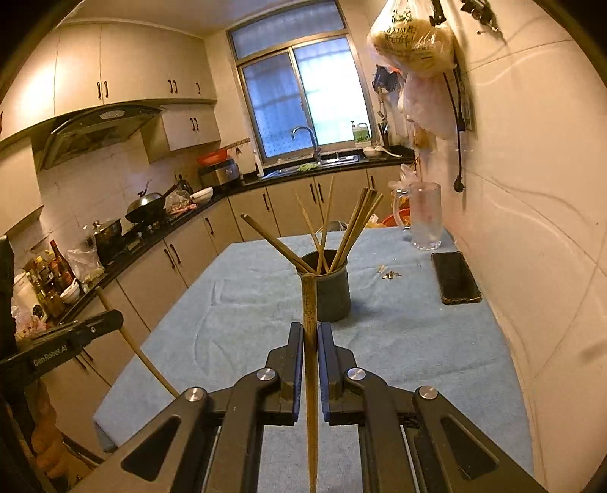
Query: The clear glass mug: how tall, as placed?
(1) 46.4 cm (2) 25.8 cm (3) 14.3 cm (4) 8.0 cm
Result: (3)
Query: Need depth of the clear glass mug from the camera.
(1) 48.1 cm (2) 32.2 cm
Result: (1)
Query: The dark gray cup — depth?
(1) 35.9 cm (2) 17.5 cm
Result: (1)
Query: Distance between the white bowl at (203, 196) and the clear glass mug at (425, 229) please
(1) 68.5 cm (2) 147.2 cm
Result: (2)
